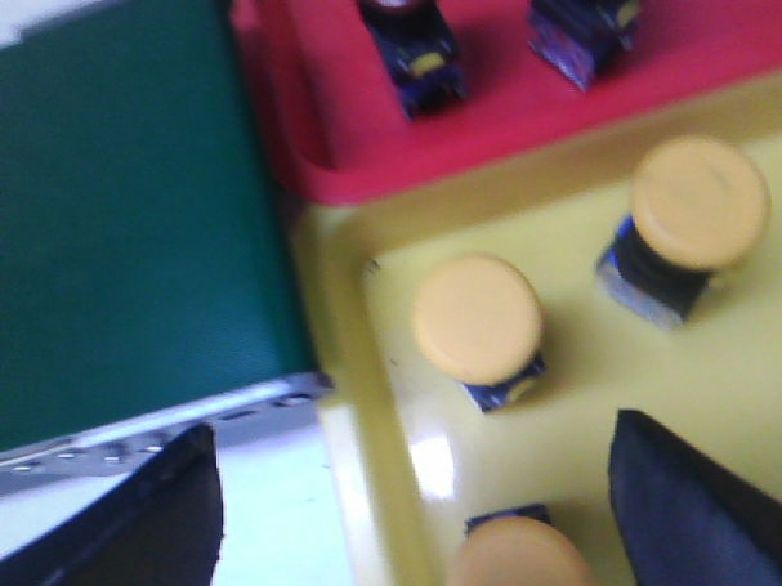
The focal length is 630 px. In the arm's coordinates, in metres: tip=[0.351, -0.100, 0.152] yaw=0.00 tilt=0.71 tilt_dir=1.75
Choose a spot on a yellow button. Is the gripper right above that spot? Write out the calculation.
Yellow button: at (700, 206)
Going straight down, the gripper lands at: (478, 491)
Offset right in the picture ~ 0.073 m
Offset up in the picture ~ 0.074 m
Picture right, in the arm's axes = (cos(yaw), sin(yaw)) = (cos(0.00), sin(0.00)) = (1.000, 0.000)
Picture up, in the arm's axes = (-sin(yaw), cos(yaw)) = (0.000, 1.000)
Move = offset right * picture right + offset up * picture up = 0.073 * (1.000, 0.000) + 0.074 * (0.000, 1.000) = (0.073, 0.074) m
Goal = tip + move = (0.351, -0.100) + (0.073, 0.074) = (0.424, -0.026) m
Distance to move = sqrt(0.073**2 + 0.074**2) = 0.104 m
Lined up (within 0.02 m)? 0.104 >= 0.02, so no
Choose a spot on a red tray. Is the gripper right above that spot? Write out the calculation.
Red tray: at (348, 147)
Going straight down, the gripper lands at: (478, 491)
Offset right in the picture ~ -0.049 m
Offset up in the picture ~ 0.149 m
Picture right, in the arm's axes = (cos(yaw), sin(yaw)) = (cos(0.00), sin(0.00)) = (1.000, 0.000)
Picture up, in the arm's axes = (-sin(yaw), cos(yaw)) = (0.000, 1.000)
Move = offset right * picture right + offset up * picture up = -0.049 * (1.000, 0.000) + 0.149 * (0.000, 1.000) = (-0.049, 0.149) m
Goal = tip + move = (0.351, -0.100) + (-0.049, 0.149) = (0.302, 0.049) m
Distance to move = sqrt((-0.049)**2 + 0.149**2) = 0.157 m
Lined up (within 0.02 m)? 0.157 >= 0.02, so no
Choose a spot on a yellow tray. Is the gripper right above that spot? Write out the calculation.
Yellow tray: at (734, 379)
Going straight down, the gripper lands at: (478, 491)
Offset right in the picture ~ 0.099 m
Offset up in the picture ~ 0.038 m
Picture right, in the arm's axes = (cos(yaw), sin(yaw)) = (cos(0.00), sin(0.00)) = (1.000, 0.000)
Picture up, in the arm's axes = (-sin(yaw), cos(yaw)) = (0.000, 1.000)
Move = offset right * picture right + offset up * picture up = 0.099 * (1.000, 0.000) + 0.038 * (0.000, 1.000) = (0.099, 0.038) m
Goal = tip + move = (0.351, -0.100) + (0.099, 0.038) = (0.450, -0.062) m
Distance to move = sqrt(0.099**2 + 0.038**2) = 0.106 m
Lined up (within 0.02 m)? 0.106 >= 0.02, so no
